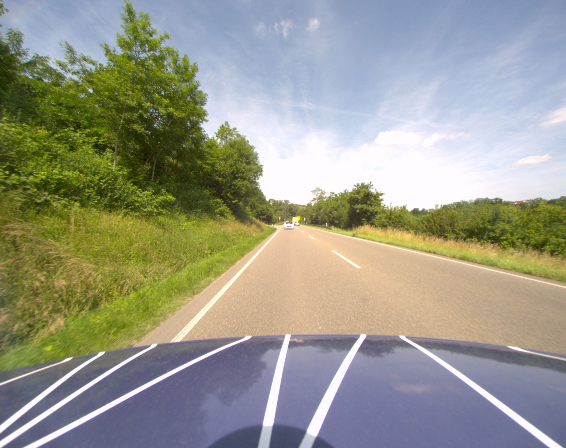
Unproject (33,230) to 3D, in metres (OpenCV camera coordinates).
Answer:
(-6.07, 0.16, 5.60)

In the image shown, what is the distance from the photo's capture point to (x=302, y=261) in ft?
29.9

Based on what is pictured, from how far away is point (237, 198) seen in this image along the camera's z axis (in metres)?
26.3

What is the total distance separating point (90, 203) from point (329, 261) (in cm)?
923

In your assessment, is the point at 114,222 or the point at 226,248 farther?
the point at 226,248

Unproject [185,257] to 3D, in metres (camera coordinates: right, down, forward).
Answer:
(-4.01, 1.39, 9.34)

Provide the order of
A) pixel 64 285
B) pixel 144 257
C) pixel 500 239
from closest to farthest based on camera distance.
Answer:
pixel 64 285 → pixel 144 257 → pixel 500 239

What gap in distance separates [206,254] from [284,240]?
29.0ft

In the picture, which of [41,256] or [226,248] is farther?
[226,248]

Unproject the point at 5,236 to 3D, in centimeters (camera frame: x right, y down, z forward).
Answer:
(-550, 25, 458)

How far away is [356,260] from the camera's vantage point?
358 inches

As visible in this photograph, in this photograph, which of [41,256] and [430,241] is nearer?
[41,256]

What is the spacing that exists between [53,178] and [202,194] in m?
12.4

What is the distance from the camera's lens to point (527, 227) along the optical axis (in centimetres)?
1398

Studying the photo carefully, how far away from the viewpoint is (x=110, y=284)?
531 cm

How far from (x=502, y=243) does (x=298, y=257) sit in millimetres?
13951

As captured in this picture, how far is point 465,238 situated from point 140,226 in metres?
20.4

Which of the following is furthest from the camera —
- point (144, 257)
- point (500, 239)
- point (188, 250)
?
point (500, 239)

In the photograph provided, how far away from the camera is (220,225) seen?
18.8 metres

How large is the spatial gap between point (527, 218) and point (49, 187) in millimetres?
27434

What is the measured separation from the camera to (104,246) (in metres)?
6.78

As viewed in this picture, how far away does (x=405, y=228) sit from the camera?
79.7 ft

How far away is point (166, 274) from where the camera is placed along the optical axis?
729cm
